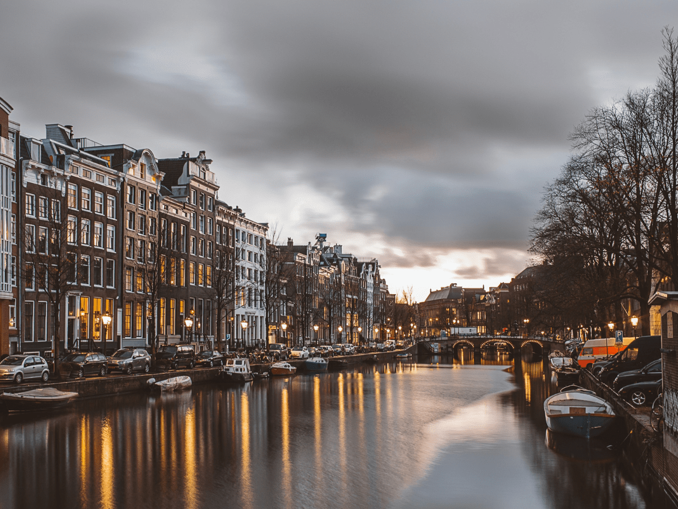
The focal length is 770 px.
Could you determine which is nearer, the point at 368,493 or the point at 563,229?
the point at 368,493

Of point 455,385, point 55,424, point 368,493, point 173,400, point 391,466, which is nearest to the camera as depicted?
point 368,493

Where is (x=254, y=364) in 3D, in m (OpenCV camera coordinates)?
(-8.21, 10.71, 74.27)

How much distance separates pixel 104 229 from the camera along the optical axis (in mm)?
70918

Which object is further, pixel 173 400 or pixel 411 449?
pixel 173 400

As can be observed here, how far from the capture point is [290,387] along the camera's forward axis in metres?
64.3

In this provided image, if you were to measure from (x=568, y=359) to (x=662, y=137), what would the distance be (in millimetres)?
38596

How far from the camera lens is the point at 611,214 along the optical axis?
52923 millimetres

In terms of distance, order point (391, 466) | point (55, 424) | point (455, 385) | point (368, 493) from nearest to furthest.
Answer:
point (368, 493), point (391, 466), point (55, 424), point (455, 385)

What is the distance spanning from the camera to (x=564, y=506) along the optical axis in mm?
22874

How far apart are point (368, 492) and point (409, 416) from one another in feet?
71.2

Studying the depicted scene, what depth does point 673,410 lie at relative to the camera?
70.5 ft

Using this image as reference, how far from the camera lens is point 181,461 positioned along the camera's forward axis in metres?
27.4

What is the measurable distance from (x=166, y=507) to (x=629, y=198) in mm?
31805

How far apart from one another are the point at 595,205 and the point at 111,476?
38561 millimetres

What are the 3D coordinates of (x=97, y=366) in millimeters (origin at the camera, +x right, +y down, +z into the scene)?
(-16383, 7588, 51392)

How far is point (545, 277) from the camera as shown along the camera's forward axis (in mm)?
70767

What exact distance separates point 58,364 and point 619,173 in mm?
35334

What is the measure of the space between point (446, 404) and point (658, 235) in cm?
1802

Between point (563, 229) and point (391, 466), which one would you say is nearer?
point (391, 466)

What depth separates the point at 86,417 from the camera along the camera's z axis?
37980 millimetres

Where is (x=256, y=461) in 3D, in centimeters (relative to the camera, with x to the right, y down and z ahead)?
(-306, 763, 2828)

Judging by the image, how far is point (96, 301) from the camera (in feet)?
229
